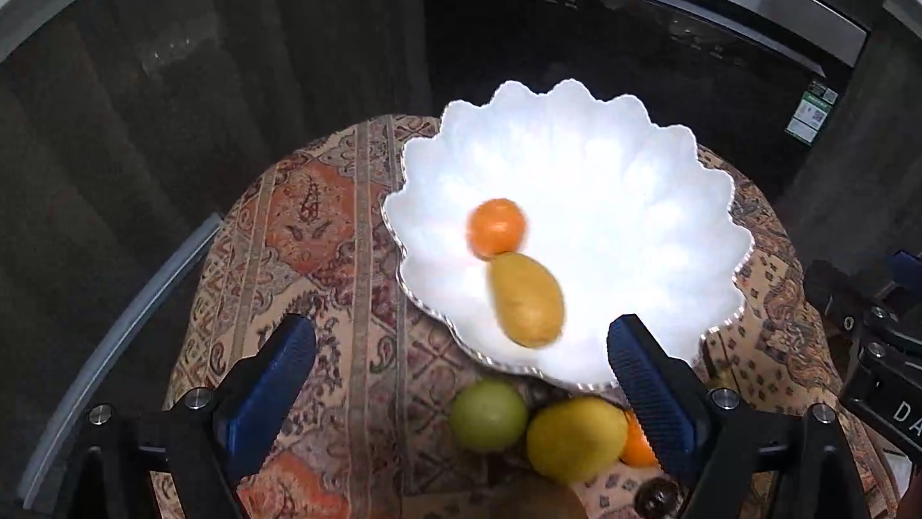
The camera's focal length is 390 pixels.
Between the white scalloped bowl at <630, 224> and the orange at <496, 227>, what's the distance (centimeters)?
13.1 cm
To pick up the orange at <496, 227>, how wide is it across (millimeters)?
46 mm
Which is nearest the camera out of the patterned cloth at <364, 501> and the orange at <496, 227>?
the patterned cloth
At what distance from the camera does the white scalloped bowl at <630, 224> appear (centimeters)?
32.8 cm
